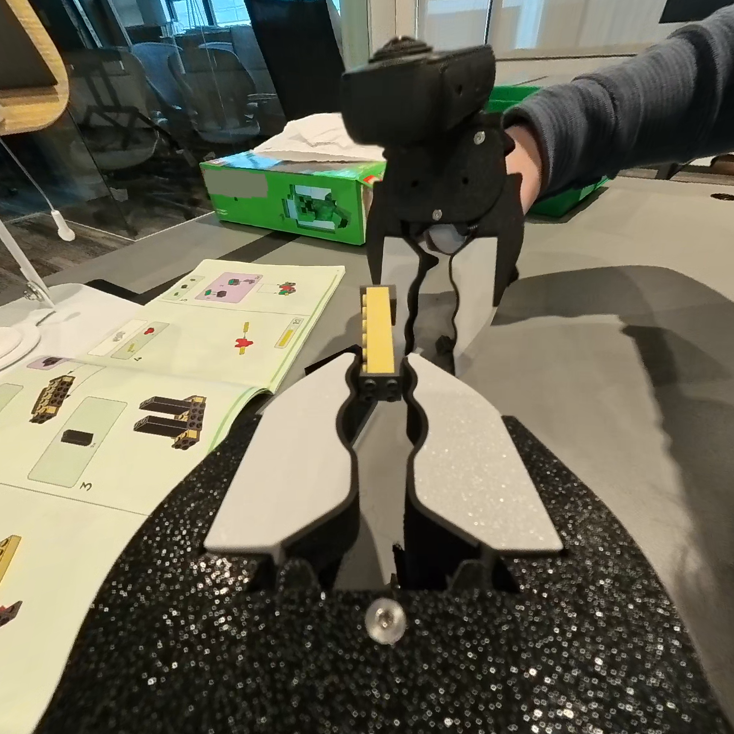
quick check: pixel [705, 341] or the long yellow brick @ [378, 322] closer to cam?
[A] pixel [705, 341]
[B] the long yellow brick @ [378, 322]
[B]
quick check: the green box @ [290, 202] or the small black brick @ [380, 386] closer to cam?
[A] the small black brick
[B] the green box
[A]
quick check: pixel [576, 514] or pixel [316, 406] closer to cam?
[A] pixel [316, 406]
[B] pixel [576, 514]
[B]
quick check: pixel [37, 464] or pixel [131, 590] closer to cam?
[A] pixel [37, 464]
[B] pixel [131, 590]
[B]
